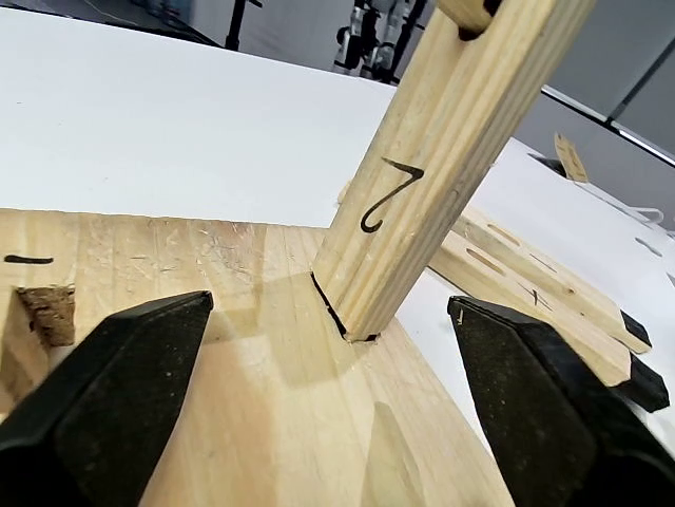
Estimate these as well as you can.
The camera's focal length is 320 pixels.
Question: Along the viewing direction, how far away is point x=417, y=81 (cm)?
Answer: Roughly 10.8 cm.

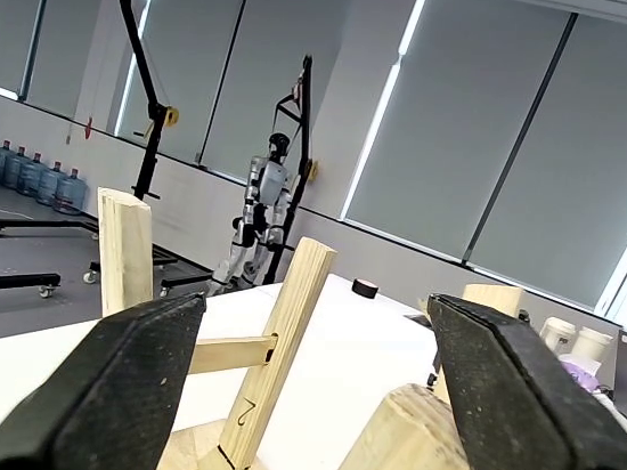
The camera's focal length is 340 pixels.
Question: Along the viewing direction, how far away is point x=108, y=202 (cm)?
Answer: Roughly 15.4 cm.

